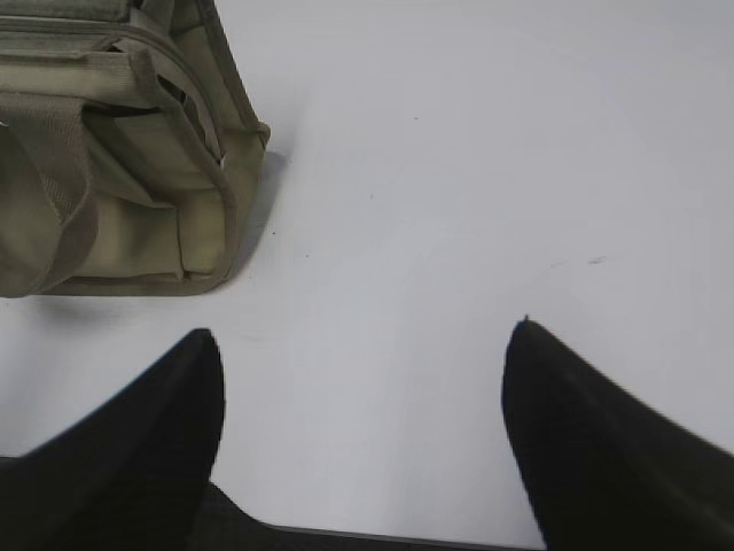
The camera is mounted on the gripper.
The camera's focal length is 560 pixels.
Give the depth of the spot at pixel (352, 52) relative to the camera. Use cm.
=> The camera is 47.0 cm from the spot at pixel (352, 52).
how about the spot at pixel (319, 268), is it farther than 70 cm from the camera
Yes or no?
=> no
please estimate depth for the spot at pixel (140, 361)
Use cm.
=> 35.0 cm, roughly.
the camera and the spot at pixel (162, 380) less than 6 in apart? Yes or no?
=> yes
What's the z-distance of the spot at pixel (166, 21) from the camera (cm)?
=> The depth is 28.7 cm.
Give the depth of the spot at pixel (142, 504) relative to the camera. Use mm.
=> 81 mm or so.
